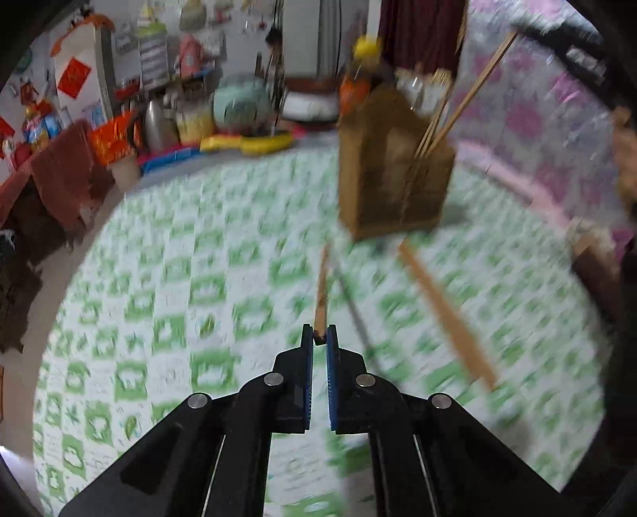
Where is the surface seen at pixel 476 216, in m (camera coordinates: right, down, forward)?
(0.283, -0.098, 0.369)

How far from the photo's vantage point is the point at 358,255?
292 millimetres

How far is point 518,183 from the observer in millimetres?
449

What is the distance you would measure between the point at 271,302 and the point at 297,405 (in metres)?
0.176

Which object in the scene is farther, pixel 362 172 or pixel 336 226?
pixel 336 226

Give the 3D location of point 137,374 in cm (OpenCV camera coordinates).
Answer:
(-17.3, 9.8, 16.9)

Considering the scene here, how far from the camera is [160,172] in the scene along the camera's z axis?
59.4cm

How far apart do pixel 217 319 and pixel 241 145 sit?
565 mm

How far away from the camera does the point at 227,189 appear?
0.429 meters

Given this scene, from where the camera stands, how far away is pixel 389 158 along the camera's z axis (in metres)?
0.243

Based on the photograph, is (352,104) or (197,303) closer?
(197,303)

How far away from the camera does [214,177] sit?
481mm

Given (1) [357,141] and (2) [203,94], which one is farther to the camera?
(2) [203,94]

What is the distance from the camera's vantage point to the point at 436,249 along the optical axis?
12.02 inches

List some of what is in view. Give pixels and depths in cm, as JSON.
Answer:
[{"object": "green-check cloth", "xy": [159, 310], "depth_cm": 22.5}, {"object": "wooden holder", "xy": [392, 167], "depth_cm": 25.3}]

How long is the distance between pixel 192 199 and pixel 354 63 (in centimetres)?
36.5

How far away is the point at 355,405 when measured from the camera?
2.79 inches

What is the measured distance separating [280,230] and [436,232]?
22.5 cm
